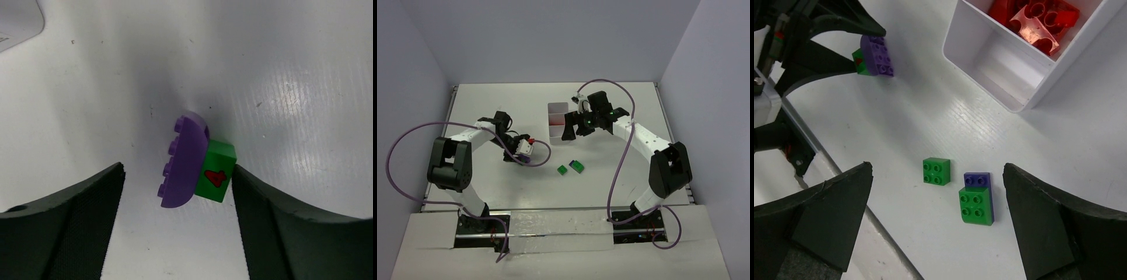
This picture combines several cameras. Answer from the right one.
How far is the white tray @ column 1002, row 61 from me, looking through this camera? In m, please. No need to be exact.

roughly 0.26 m

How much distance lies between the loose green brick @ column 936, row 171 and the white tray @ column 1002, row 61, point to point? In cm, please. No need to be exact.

roughly 15 cm

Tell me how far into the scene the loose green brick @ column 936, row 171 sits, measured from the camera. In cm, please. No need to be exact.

roughly 30 cm

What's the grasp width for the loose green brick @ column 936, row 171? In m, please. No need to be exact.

roughly 0.04 m

